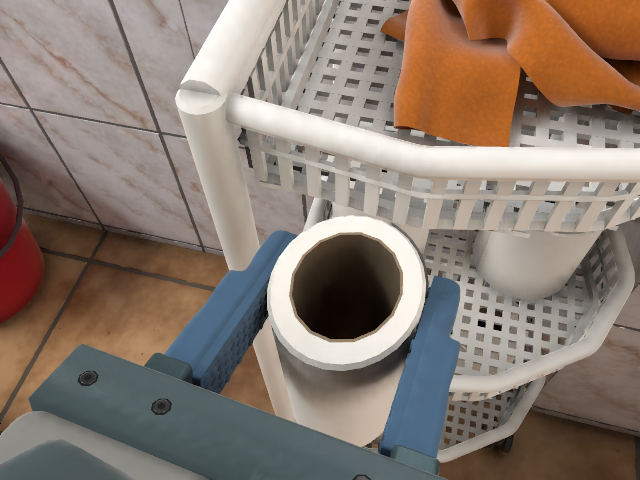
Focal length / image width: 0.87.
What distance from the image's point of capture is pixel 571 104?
0.308 metres

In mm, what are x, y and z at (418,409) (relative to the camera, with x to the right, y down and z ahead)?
(27, 47, 155)

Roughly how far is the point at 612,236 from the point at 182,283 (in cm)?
73.3

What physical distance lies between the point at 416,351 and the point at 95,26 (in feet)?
2.097

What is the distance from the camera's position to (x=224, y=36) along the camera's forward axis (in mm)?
257

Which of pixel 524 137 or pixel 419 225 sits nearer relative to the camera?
pixel 419 225

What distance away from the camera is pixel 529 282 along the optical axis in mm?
527

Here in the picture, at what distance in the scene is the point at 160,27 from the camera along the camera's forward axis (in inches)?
25.12

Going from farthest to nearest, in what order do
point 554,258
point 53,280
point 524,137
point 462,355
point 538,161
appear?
1. point 53,280
2. point 462,355
3. point 554,258
4. point 524,137
5. point 538,161

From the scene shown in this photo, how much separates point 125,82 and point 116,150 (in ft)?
0.528

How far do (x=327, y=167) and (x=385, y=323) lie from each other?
11.0 cm

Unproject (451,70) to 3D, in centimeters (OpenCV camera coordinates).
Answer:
(7.2, -9.2, 30.5)

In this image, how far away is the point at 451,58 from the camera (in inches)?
12.06

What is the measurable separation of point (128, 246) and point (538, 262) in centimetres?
80.5

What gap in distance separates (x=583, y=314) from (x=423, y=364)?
17.37 inches

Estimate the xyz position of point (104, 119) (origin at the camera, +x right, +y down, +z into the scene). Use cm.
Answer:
(-30.9, -17.3, 80.6)

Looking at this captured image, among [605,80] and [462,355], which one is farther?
[462,355]

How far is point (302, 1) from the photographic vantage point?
33.6 centimetres

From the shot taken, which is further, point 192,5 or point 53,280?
point 53,280

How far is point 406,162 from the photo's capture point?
231 millimetres

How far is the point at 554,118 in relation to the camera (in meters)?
0.600

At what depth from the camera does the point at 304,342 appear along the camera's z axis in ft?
0.578

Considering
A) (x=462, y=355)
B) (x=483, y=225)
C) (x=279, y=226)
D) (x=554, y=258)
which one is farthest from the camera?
(x=279, y=226)
